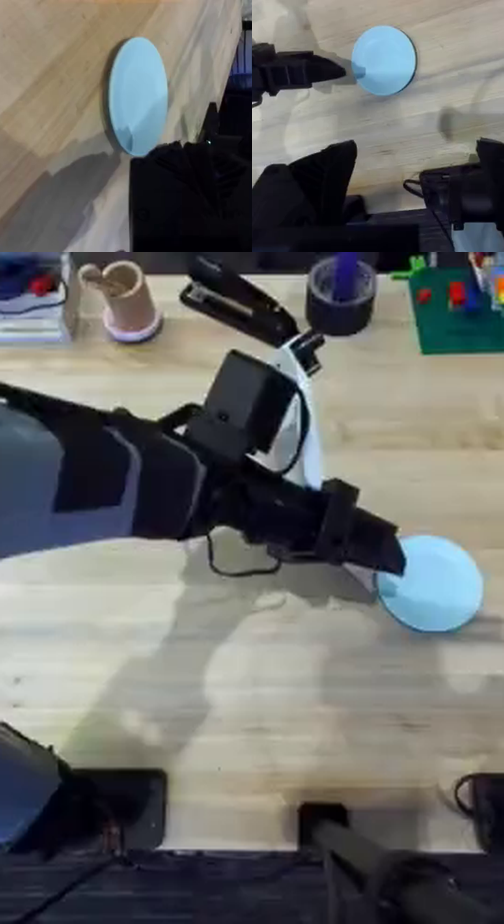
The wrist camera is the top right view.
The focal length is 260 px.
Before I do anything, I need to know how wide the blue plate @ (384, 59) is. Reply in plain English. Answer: 11.7 centimeters, roughly.
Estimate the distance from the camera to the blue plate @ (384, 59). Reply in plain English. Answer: Close to 44.4 centimeters.
